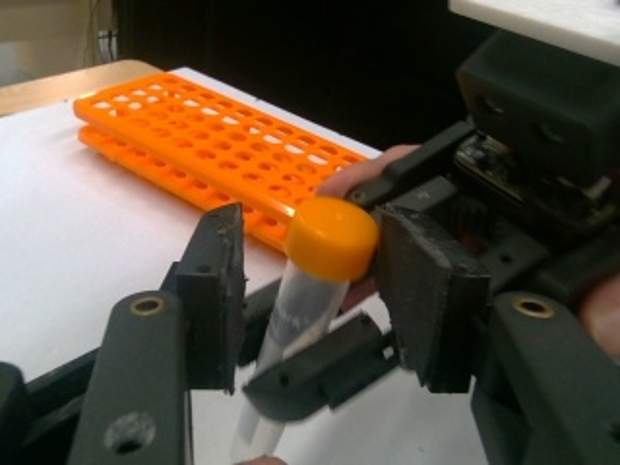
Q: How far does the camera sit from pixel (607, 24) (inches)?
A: Somewhere near 4.1 in.
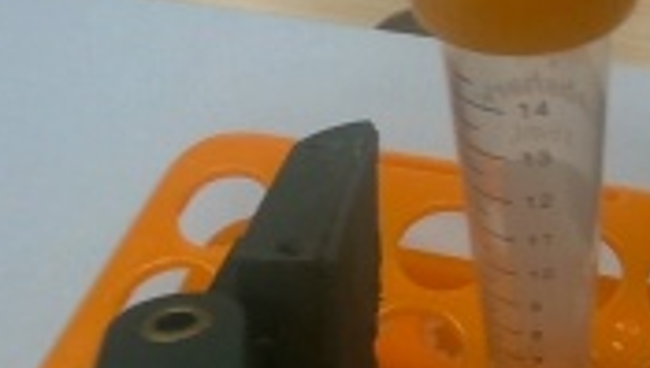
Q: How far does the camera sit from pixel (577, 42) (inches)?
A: Somewhere near 2.7 in.
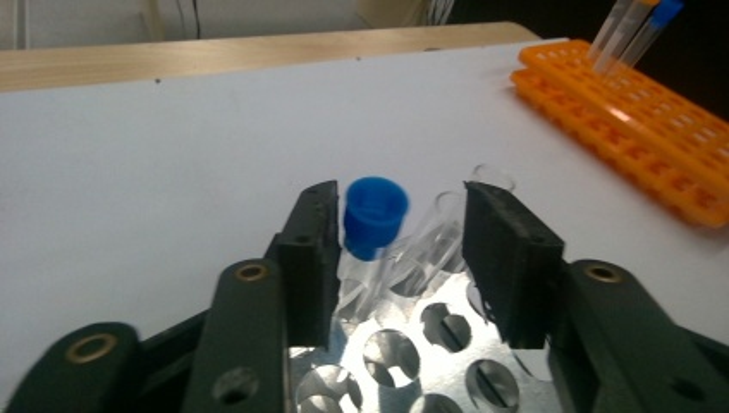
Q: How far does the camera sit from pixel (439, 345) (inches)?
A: Somewhere near 4.9 in.
